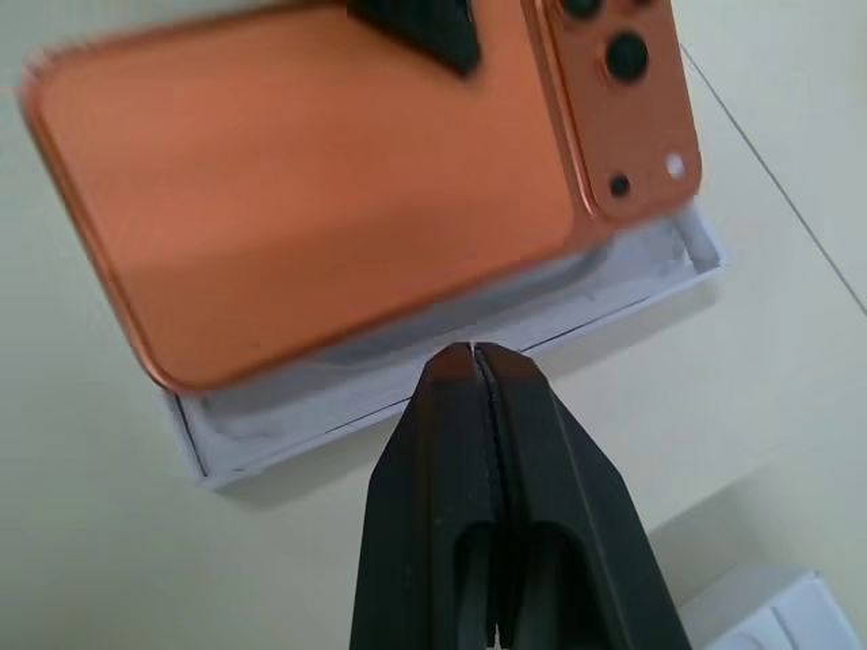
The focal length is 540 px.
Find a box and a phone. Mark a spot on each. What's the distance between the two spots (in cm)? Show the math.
Box: at (239, 429), depth ~ 14.6 cm
Phone: at (327, 230), depth ~ 12.3 cm
Difference across the image ~ 5.8 cm
Depth difference = 14.6 - 12.3 = 2.3 cm
Straight-line distance = sqrt(difference across the image**2 + depth difference**2) = sqrt(5.8**2 + 2.3**2) = 6.2 cm
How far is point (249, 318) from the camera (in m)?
0.121
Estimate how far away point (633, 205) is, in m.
0.147
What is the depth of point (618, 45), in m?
0.138
